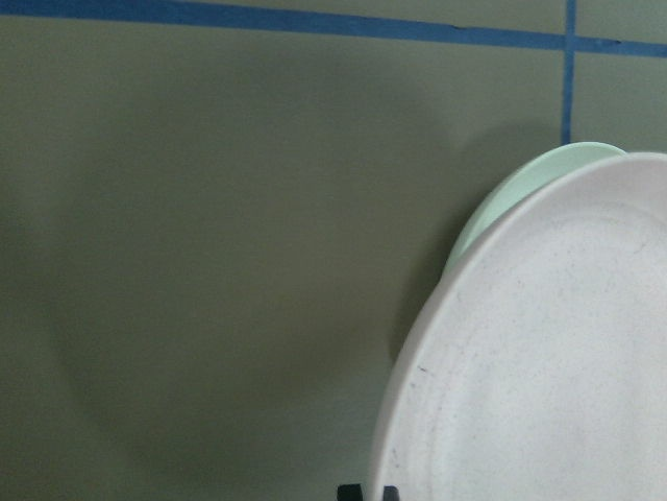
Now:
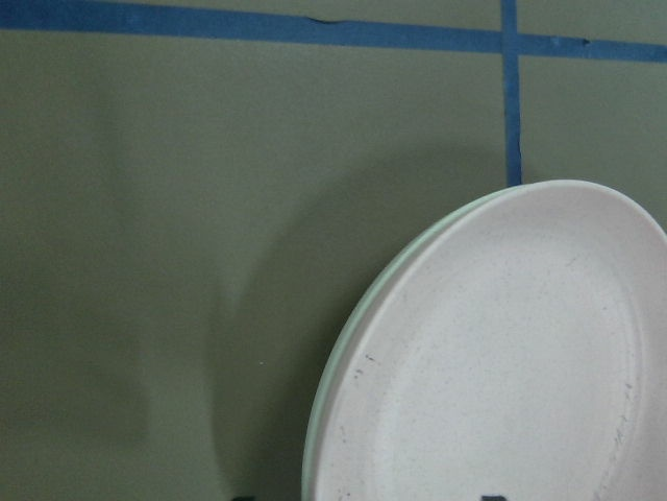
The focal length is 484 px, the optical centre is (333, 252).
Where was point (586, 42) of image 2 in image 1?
[618, 42]
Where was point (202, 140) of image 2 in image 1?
[386, 107]
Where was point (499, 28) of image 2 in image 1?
[564, 32]
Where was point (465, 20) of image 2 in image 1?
[543, 26]
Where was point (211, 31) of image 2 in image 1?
[395, 34]
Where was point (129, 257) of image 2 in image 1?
[342, 182]
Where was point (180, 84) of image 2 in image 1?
[376, 69]
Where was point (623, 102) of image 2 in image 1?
[639, 87]
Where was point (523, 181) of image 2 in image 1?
[571, 142]
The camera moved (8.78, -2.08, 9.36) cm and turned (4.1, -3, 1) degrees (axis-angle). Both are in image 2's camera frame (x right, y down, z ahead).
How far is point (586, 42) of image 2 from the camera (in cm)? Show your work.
Same point in image 1: (618, 42)
Lens distortion: small
With the camera's turn undone = (618, 42) rotated by (-4.1, 3, -1) degrees = (641, 71)
Parallax in x = 641 − 586 = 55 px
Pixels from centre = 641 − 333 = 308 px
Depth = (focal length × move right − pixels from centre × move ahead) ÷ parallax = (484 × 8.78 − 308 × 9.36) ÷ 55 = (4249.52 − 2882.88) ÷ 55 = 1366.64 ÷ 55 = 24.8 cm
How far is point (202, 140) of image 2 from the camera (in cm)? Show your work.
Same point in image 1: (386, 107)
Lens distortion: small
With the camera's turn undone = (386, 107) rotated by (-4.1, 3, -1) degrees = (408, 142)
Parallax in x = 408 − 202 = 206 px
Pixels from centre = 408 − 333 = 75 px
Depth = (focal length × move right − pixels from centre × move ahead) ÷ parallax = (484 × 8.78 − 75 × 9.36) ÷ 206 = (4249.52 − 702) ÷ 206 = 3547.52 ÷ 206 = 17.2 cm
